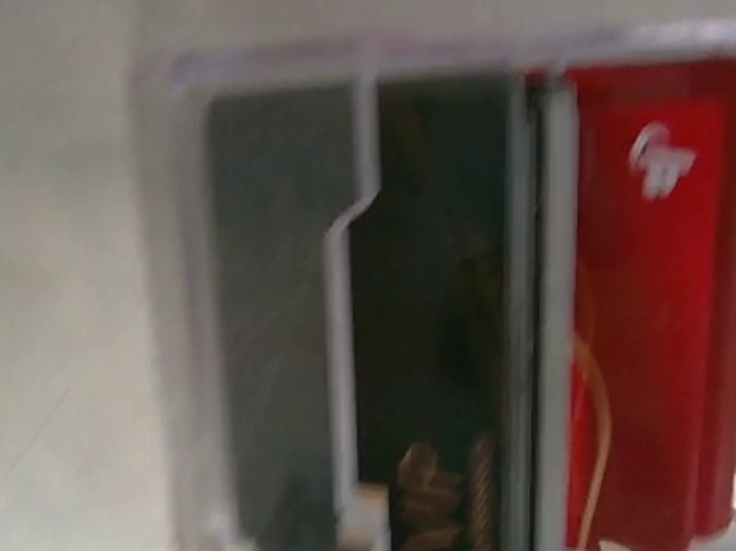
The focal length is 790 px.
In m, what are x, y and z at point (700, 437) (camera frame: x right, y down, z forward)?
(0.058, 0.029, 0.143)

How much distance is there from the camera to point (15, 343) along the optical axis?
133 mm

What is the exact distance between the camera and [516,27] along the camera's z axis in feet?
0.632

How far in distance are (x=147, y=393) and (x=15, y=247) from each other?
0.038m

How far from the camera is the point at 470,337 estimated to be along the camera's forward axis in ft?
0.416

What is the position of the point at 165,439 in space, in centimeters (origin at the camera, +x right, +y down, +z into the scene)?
(-4.0, 3.3, 15.3)

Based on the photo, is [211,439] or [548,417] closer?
[548,417]

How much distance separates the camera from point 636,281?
5.53 inches

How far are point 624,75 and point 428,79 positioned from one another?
36 mm

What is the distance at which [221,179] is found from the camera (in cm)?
14.6

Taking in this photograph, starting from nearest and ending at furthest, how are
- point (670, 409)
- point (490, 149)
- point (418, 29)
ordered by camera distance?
1. point (490, 149)
2. point (670, 409)
3. point (418, 29)

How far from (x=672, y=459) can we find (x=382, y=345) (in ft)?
0.187

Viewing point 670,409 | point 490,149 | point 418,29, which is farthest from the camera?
point 418,29

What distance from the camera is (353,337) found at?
133 millimetres

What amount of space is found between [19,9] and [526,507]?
0.119 meters

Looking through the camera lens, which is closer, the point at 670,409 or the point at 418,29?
the point at 670,409

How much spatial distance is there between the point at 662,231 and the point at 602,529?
56 millimetres

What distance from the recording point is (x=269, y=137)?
13.7cm

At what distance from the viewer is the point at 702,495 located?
0.479 feet

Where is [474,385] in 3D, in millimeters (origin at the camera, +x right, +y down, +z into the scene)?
(17, 18, 129)

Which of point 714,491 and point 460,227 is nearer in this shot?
point 460,227

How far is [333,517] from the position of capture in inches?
5.65
